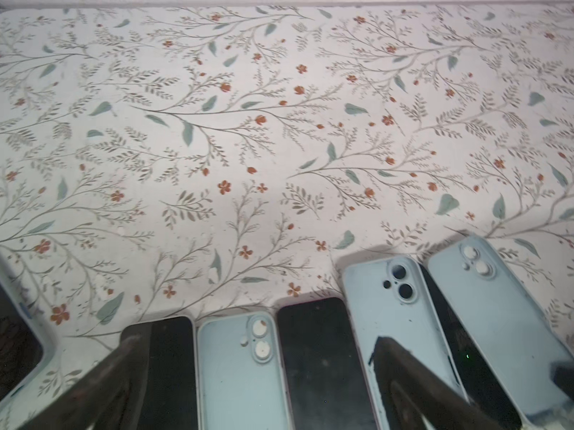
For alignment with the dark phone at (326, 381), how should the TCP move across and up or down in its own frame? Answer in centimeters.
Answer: In the gripper's own frame, pointing the fingers straight at the dark phone at (326, 381) calls for a shift of 6.2 centimeters to the right and 13.5 centimeters down.
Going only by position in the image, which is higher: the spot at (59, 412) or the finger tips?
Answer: The finger tips are higher in the image.
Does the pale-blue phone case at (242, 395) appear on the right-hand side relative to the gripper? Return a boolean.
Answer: false
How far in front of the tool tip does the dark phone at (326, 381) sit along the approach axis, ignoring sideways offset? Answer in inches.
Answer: 2.7 inches forward.
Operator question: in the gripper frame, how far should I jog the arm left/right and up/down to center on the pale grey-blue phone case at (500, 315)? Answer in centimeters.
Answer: Move 24.3 centimeters to the right and 10.5 centimeters down.
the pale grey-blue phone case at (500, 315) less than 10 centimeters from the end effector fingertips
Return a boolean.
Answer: false
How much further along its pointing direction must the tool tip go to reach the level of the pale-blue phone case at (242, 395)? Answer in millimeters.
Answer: Close to 64 millimeters.
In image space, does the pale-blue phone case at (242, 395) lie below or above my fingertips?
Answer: The pale-blue phone case at (242, 395) appears below the fingertips in the frame.
